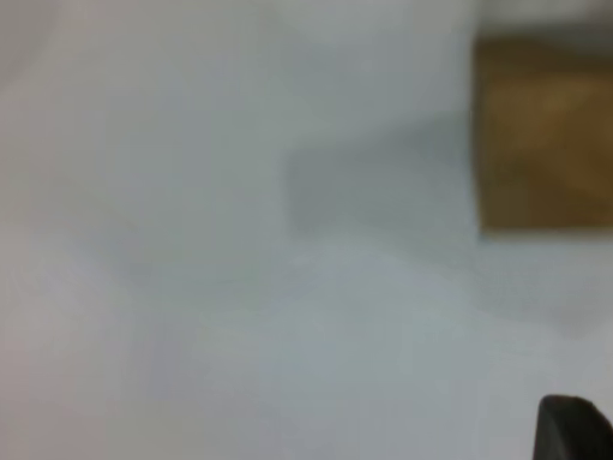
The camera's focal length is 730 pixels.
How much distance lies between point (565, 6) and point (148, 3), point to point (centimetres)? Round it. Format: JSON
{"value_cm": 9}
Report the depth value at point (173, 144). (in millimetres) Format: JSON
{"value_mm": 185}
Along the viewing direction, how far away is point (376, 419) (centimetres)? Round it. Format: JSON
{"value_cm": 22}
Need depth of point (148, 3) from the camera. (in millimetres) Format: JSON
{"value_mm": 166}
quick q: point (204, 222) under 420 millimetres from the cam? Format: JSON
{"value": true}
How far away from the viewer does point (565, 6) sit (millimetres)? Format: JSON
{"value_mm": 152}
